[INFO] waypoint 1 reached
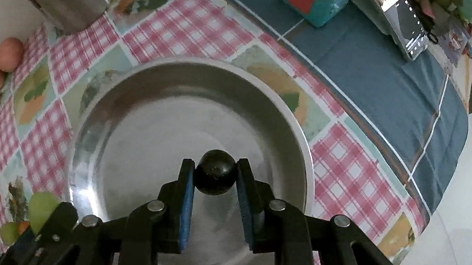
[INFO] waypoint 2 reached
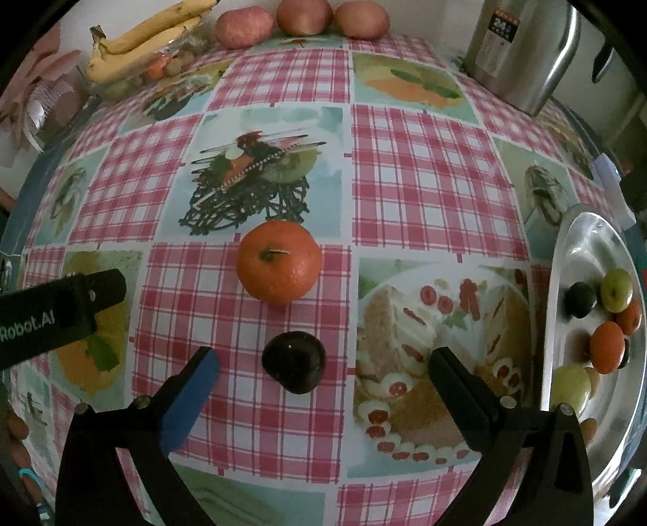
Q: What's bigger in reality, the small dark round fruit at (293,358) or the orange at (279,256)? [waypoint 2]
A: The orange.
